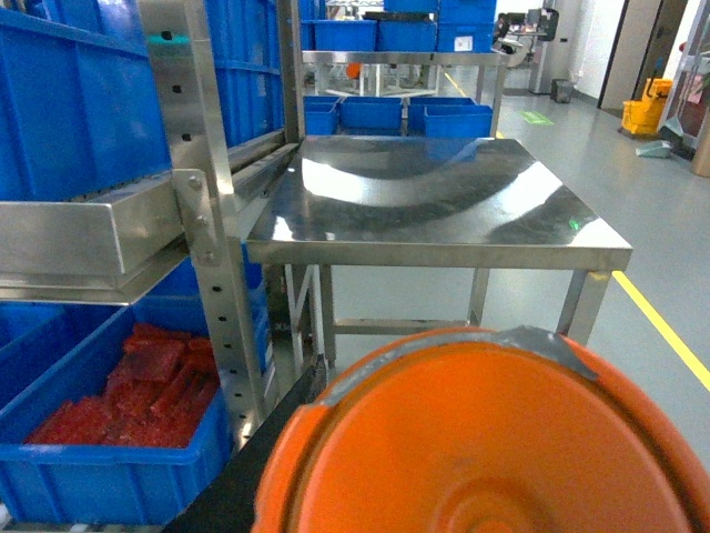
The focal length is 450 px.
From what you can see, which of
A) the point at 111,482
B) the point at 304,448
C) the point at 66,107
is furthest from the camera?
the point at 111,482

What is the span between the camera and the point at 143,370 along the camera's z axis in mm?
945

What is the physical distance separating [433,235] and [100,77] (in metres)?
0.463

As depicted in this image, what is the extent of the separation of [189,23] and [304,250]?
1.004 feet

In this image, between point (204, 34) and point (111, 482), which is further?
point (111, 482)

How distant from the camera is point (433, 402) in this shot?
9.6 centimetres

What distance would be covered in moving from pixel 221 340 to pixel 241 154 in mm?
350

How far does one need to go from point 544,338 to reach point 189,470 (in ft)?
2.294

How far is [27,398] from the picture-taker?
75.0cm

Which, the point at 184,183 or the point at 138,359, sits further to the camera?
the point at 138,359

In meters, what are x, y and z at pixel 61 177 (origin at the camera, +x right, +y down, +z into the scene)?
(-0.310, -0.102, 0.456)

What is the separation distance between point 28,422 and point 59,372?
0.103 metres

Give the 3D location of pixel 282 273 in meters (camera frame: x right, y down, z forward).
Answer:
(-0.121, -0.004, 0.664)

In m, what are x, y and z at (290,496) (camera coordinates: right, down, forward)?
(-0.014, 0.041, 0.082)

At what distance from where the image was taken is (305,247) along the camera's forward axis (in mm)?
634

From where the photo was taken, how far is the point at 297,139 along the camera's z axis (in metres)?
1.110

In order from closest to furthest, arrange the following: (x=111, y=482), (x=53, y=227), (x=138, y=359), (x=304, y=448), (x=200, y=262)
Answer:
(x=304, y=448), (x=53, y=227), (x=200, y=262), (x=111, y=482), (x=138, y=359)

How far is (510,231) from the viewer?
67.5 cm

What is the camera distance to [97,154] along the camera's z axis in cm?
51.1

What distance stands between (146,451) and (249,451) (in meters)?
0.667

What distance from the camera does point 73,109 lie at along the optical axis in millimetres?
470

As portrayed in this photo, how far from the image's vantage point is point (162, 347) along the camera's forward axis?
3.296 feet

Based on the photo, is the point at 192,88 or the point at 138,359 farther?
the point at 138,359
